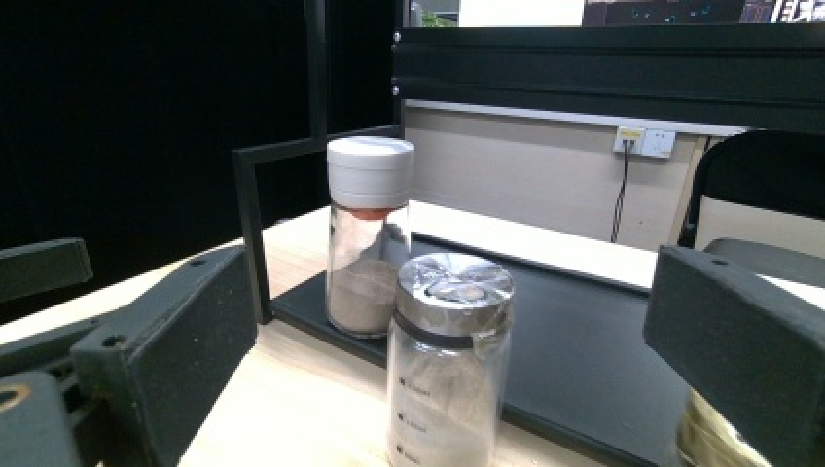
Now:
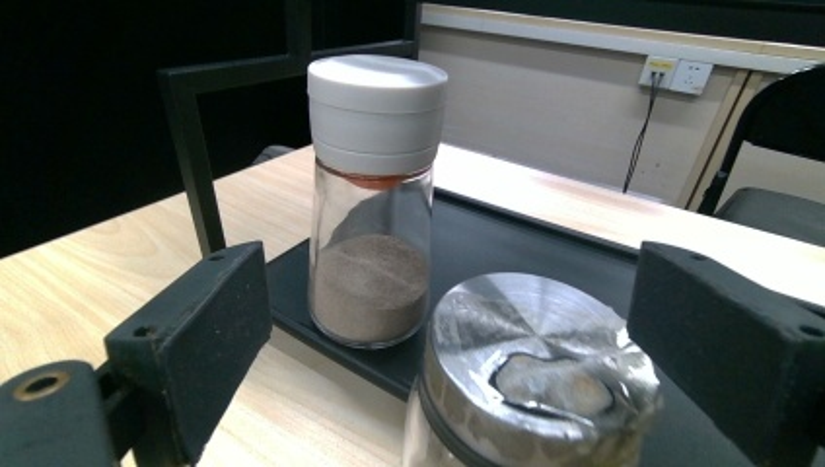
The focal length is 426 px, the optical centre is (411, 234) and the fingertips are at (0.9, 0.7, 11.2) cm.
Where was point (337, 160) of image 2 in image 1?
[345, 200]
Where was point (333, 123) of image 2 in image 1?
[342, 176]
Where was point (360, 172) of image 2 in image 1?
[360, 206]
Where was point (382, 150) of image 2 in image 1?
[372, 191]
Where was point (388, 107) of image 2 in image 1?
[375, 166]
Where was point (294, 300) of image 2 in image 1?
[316, 308]
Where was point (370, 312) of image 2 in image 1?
[369, 306]
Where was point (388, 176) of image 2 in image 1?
[378, 208]
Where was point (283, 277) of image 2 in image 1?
[305, 296]
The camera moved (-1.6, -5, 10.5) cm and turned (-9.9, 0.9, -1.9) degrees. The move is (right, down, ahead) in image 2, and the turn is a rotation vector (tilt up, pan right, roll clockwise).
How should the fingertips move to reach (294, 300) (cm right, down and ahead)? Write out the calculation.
Same point in image 1: (316, 308)
Lens distortion: small
Without the rotation = (316, 308) rotated by (9.9, -0.9, 1.9) degrees = (309, 231)
Parallax in y = 231 − 300 = -69 px
Pixels from centre = 231 − 234 = -3 px
Depth = (focal length × move down − pixels from centre × move ahead) ÷ parallax = (426 × (-5) − (-3) × 10.5) ÷ (-69) = (-2130 − (-31.5)) ÷ (-69) = -2098.5 ÷ (-69) = 30.4 cm
Right of the camera = (x − centre x) × depth ÷ focal length = (294 − 411) × 30.4 ÷ 426 = -8.3 cm
Down from the camera = (y − centre y) × depth ÷ focal length = (300 − 234) × 30.4 ÷ 426 = 4.7 cm
From the fingertips = (right, down, depth) − fingertips = (-8.3, 4.7, 30.4) − (0.9, 0.7, 11.2) = (-9.2, 4.0, 19.2) cm
If I closed now, would that point be between the fingertips? no
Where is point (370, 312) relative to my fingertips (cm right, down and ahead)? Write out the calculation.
Same point in image 1: (369, 306)
Lens distortion: small
Without the rotation = (369, 306) rotated by (9.9, -0.9, 1.9) degrees = (362, 230)
Parallax in y = 230 − 312 = -82 px
Pixels from centre = 230 − 234 = -4 px
Depth = (focal length × move down − pixels from centre × move ahead) ÷ parallax = (426 × (-5) − (-4) × 10.5) ÷ (-82) = (-2130 − (-42)) ÷ (-82) = -2088 ÷ (-82) = 25.5 cm
Right of the camera = (x − centre x) × depth ÷ focal length = (370 − 411) × 25.5 ÷ 426 = -2.5 cm
Down from the camera = (y − centre y) × depth ÷ focal length = (312 − 234) × 25.5 ÷ 426 = 4.7 cm
From the fingertips = (right, down, depth) − fingertips = (-2.5, 4.7, 25.5) − (0.9, 0.7, 11.2) = (-3.4, 4.0, 14.3) cm
If I closed now, would that point be between the fingertips? no
